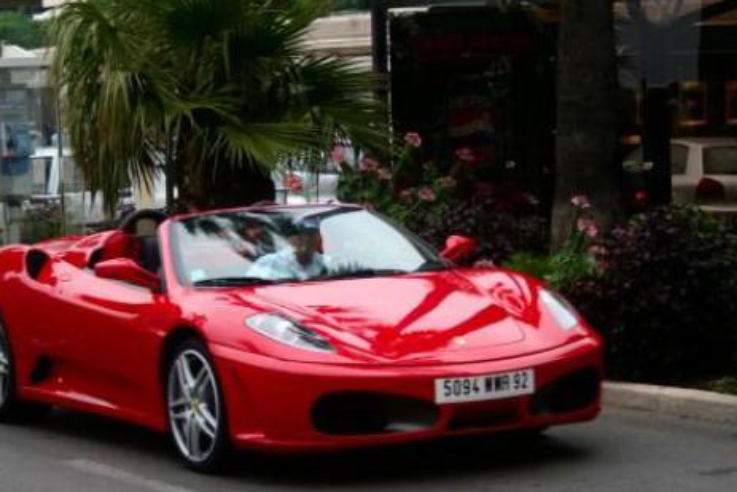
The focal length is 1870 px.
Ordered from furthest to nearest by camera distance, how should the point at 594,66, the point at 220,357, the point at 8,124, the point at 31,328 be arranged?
the point at 8,124, the point at 594,66, the point at 31,328, the point at 220,357

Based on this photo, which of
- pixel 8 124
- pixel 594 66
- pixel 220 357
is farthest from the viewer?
pixel 8 124

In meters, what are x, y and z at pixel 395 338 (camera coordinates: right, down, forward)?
(0.12, 0.42, 8.51)

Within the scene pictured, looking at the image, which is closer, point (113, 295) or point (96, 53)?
point (113, 295)

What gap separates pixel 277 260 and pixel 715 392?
276cm

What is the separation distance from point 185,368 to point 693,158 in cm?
973

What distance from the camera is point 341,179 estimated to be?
1463 centimetres

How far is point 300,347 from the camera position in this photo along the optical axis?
8.40 meters

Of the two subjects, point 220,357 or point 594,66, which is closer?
point 220,357

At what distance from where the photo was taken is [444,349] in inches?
333

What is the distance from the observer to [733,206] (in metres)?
17.2

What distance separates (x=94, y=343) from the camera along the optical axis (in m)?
9.72

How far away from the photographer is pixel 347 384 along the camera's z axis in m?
8.22

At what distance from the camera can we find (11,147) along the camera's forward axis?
2177 cm

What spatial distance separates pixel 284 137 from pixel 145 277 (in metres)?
4.34

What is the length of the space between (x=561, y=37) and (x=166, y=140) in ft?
10.0

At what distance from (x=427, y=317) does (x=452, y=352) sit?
0.37 metres

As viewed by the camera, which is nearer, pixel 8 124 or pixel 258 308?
pixel 258 308

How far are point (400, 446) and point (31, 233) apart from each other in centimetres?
1254

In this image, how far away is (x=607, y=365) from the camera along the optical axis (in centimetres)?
1128

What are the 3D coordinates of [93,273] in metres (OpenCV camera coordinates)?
(-1.49, 0.15, 10.10)

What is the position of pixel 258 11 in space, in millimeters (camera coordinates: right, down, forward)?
(-817, -1741, 13914)

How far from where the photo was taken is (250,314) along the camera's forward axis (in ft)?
28.3
